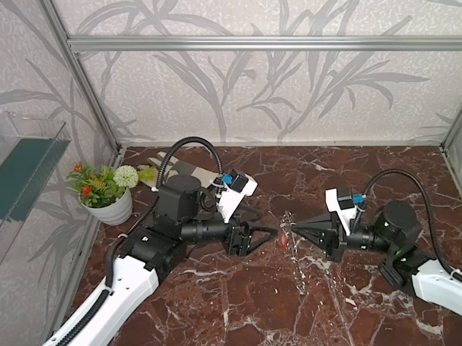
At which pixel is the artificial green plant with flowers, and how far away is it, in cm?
(100, 186), 88.4 cm
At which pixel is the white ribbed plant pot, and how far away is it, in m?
(115, 213), 0.974 m
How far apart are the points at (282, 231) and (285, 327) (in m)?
0.291
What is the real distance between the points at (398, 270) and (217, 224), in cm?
33.7
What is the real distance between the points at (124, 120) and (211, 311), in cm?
71.5
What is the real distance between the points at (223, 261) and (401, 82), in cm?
77.5
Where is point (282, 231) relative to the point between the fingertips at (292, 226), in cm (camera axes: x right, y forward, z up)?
-1.9, 0.6, -1.1
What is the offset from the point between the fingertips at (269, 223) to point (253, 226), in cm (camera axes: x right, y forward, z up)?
-3.0, -7.7, 0.6
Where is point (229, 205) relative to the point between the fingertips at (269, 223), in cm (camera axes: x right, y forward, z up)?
-7.3, -7.2, 4.3
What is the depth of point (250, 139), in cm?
126.7
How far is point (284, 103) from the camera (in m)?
1.155
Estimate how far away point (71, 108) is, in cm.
102.8
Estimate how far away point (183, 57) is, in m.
1.026
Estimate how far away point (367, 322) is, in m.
0.855
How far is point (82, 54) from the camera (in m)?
1.011
